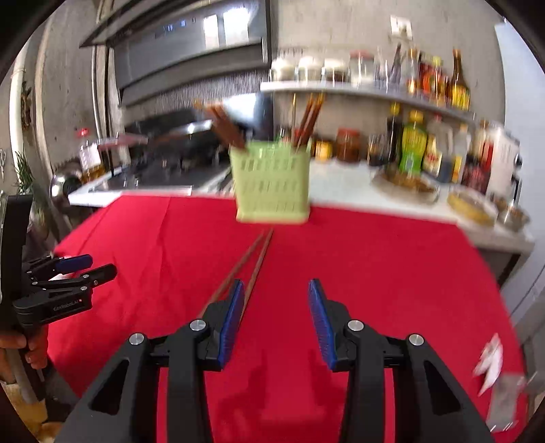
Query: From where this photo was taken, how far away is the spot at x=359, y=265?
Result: 0.288 meters
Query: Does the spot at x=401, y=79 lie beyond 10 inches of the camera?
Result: yes
